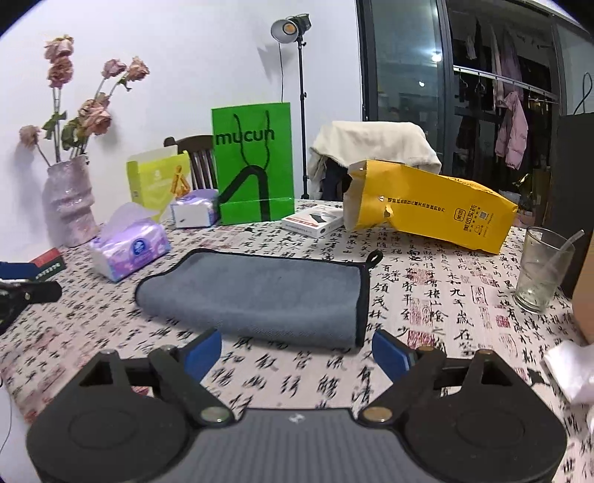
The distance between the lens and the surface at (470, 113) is 235.1 cm.
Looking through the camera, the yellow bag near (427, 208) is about 41.7 cm away.
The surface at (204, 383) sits 23.7 cm from the camera.
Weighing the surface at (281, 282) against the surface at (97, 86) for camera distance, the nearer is the surface at (281, 282).
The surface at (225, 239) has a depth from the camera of 55.3 cm.
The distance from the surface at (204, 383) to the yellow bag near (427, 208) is 41.1 cm.
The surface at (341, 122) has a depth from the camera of 130.4 cm.
